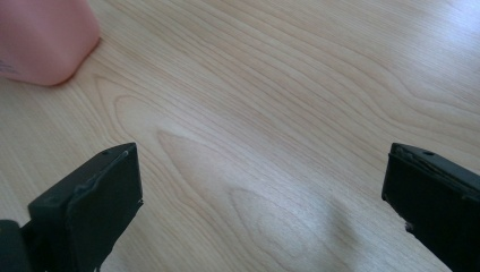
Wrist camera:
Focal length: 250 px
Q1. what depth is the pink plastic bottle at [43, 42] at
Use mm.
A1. 146

